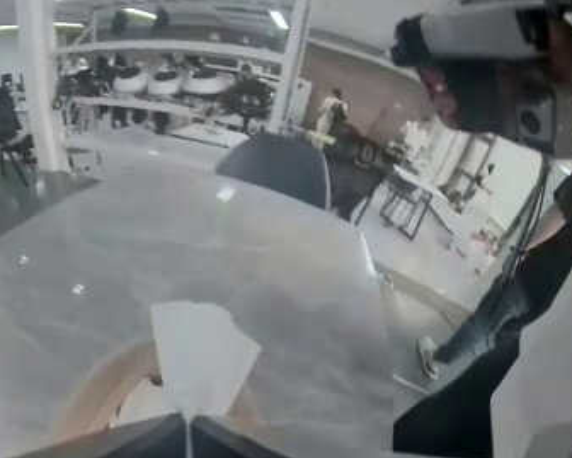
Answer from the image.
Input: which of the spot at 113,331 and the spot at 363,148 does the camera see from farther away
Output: spot at 363,148
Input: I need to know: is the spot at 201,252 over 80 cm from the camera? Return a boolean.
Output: False
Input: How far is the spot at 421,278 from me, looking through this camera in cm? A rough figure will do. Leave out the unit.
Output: 266
